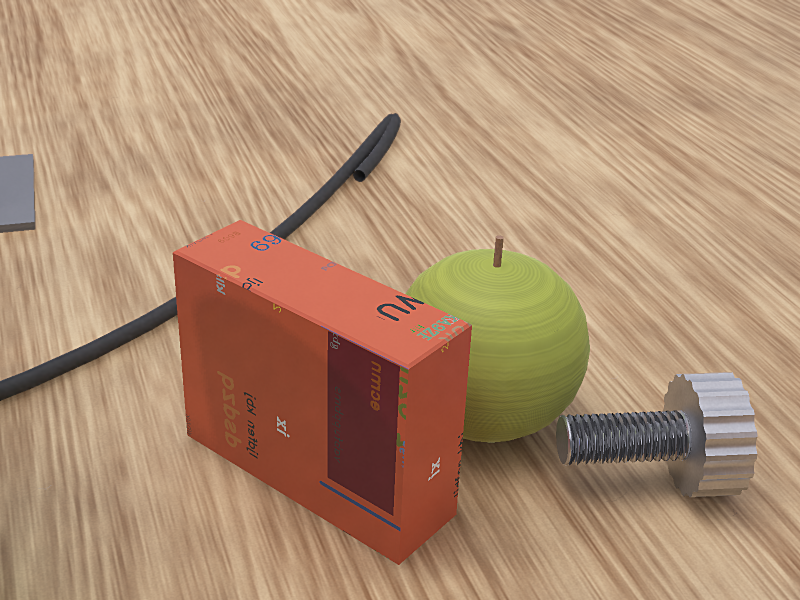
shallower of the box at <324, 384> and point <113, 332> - The box at <324, 384>.
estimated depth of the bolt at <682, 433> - 35 cm.
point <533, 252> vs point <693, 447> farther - Point <533, 252>.
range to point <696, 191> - 54 cm.
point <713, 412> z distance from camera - 33 cm.
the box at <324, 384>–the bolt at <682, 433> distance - 11 cm.
